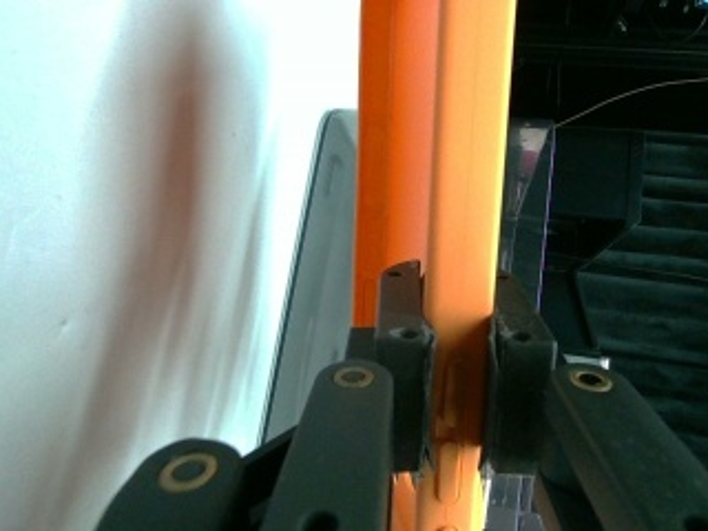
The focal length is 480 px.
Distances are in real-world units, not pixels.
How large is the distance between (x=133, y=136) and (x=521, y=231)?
132 mm

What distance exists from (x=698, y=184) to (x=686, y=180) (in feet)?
0.154

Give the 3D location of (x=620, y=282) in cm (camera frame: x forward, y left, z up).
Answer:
(187.8, -109.4, -6.8)

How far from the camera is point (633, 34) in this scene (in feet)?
4.118

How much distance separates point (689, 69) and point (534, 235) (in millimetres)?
1443

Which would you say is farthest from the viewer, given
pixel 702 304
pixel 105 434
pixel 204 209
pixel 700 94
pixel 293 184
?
pixel 702 304

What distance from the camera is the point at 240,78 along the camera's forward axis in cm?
14.5

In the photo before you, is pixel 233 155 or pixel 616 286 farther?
pixel 616 286

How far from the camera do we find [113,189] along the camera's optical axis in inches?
4.09

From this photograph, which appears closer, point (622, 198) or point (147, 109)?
point (147, 109)

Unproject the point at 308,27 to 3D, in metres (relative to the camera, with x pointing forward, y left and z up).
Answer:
(0.187, 0.017, 0.092)

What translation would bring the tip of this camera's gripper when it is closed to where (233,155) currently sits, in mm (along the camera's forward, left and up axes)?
(36, 54, 39)

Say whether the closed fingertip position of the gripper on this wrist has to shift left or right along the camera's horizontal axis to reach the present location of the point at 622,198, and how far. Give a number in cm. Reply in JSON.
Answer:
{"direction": "right", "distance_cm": 73.6}

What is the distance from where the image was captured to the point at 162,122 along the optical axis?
4.54 inches

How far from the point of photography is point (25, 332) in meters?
0.089

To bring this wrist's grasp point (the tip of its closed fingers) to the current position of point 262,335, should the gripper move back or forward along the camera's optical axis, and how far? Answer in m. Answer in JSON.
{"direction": "forward", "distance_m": 0.070}

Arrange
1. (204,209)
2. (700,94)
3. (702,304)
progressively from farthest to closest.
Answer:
(702,304) > (700,94) > (204,209)

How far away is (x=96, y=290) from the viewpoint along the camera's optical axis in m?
0.103

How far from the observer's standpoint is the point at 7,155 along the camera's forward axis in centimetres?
8.2

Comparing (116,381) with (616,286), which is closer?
(116,381)

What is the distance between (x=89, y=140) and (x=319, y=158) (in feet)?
0.399

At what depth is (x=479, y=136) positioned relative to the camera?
0.208ft

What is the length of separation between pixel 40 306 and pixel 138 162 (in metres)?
0.036

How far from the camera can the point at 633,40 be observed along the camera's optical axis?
1244mm

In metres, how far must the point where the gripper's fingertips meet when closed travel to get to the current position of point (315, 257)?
0.117

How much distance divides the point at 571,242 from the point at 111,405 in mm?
1661

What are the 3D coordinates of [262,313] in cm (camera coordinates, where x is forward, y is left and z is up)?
(17.9, 3.3, -1.7)
